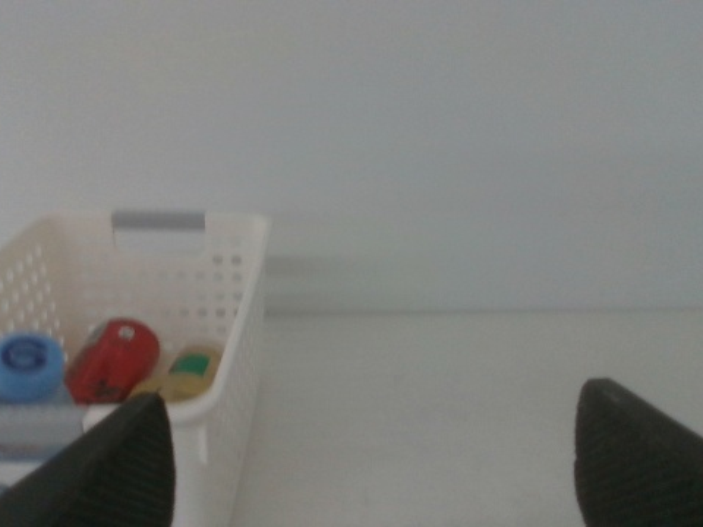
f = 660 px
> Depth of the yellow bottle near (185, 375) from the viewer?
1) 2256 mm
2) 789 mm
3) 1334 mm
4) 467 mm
4) 467 mm
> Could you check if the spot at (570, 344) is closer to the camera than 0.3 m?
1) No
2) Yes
1) No
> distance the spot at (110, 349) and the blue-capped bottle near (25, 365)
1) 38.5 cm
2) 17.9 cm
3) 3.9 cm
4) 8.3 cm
2) 17.9 cm
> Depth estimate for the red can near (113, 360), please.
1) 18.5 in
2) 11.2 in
1) 18.5 in
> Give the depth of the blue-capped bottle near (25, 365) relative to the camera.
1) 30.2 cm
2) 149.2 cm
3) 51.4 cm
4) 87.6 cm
1) 30.2 cm
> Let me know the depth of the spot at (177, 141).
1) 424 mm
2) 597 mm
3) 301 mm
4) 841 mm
2) 597 mm
